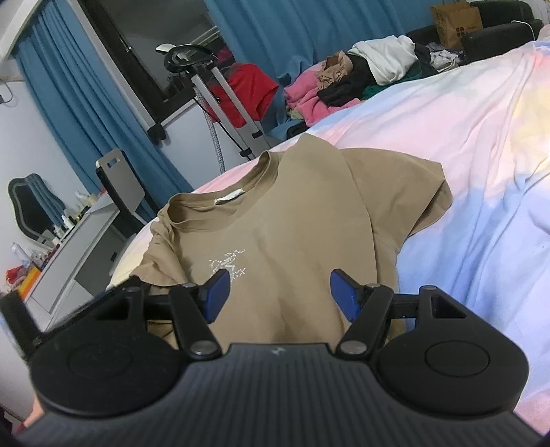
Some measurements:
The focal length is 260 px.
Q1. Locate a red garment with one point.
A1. [248, 89]

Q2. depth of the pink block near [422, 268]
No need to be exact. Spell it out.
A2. Pink block not found.

